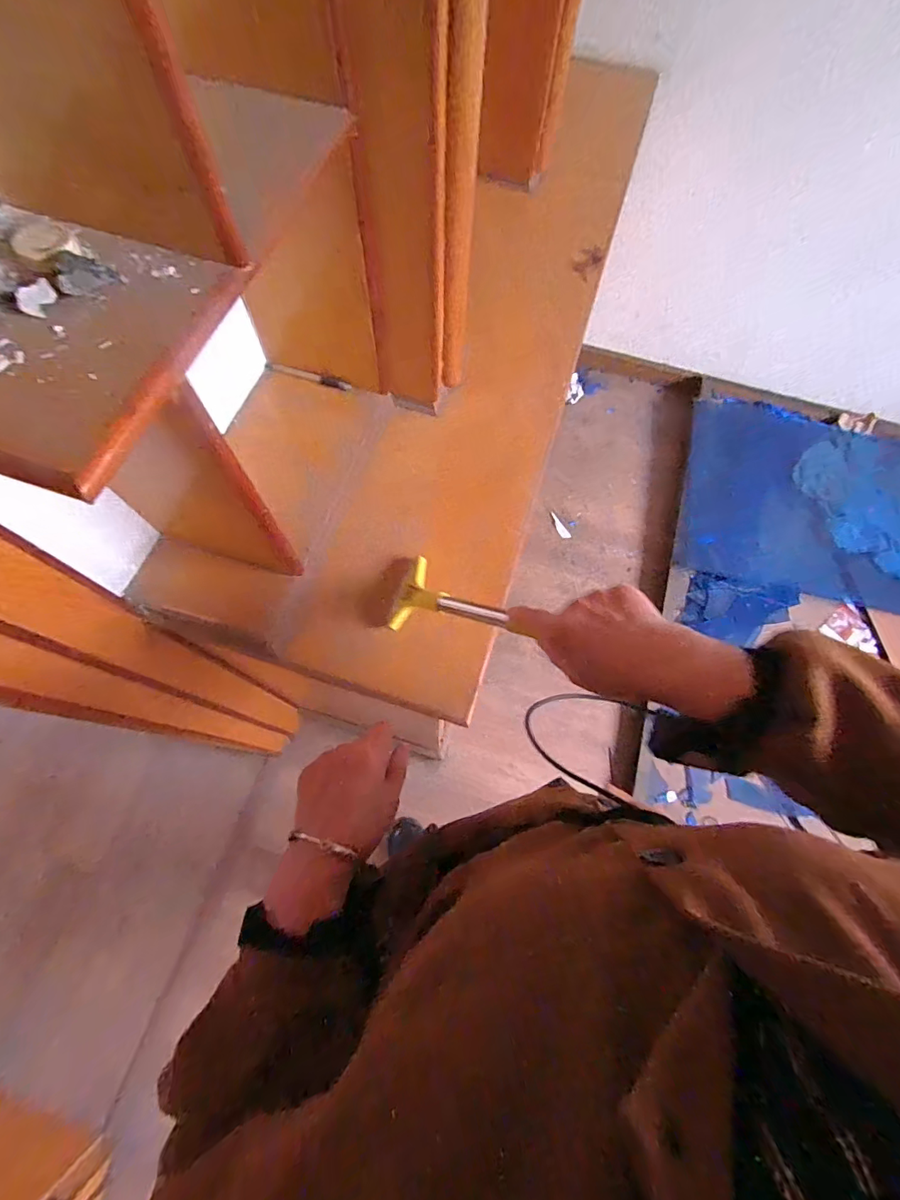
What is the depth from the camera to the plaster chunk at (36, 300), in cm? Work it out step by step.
Edges: (14, 297), (58, 297)
Actual size across the line of sight ≈ 2.9 cm
Apparent size = 58 - 14 = 44 px
Focal length ≈ 470 px
Depth = focal length × actual size / apparent size = 470 × 2.9 / 44 = 31.0 cm
